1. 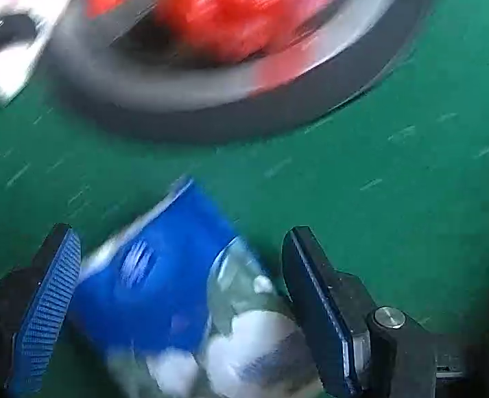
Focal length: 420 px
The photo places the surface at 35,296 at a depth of 0.083 m.
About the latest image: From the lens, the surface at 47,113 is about 0.174 m away.
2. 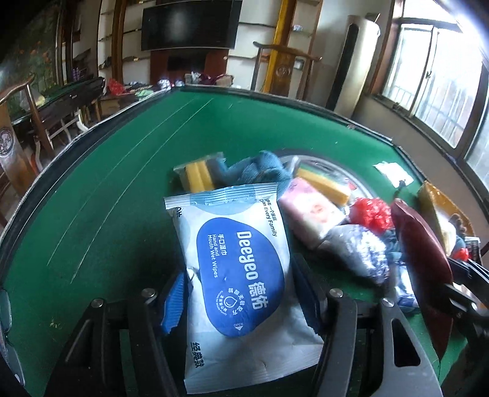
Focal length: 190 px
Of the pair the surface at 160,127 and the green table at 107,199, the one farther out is the surface at 160,127.
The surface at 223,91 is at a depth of 0.519 m.
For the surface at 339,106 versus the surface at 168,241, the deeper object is the surface at 339,106.
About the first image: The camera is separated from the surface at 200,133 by 0.150 m.
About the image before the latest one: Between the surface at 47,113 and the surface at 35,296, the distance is 0.118 m.
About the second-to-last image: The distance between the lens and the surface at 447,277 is 0.115 m.
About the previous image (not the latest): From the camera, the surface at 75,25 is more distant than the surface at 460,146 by 0.060 m.
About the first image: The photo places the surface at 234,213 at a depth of 0.137 m.
